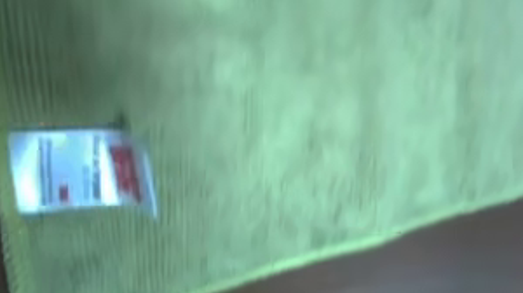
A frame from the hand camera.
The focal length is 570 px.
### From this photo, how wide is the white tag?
2.1cm

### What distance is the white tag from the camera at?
15.4cm

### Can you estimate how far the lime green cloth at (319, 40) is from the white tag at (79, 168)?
9.8cm

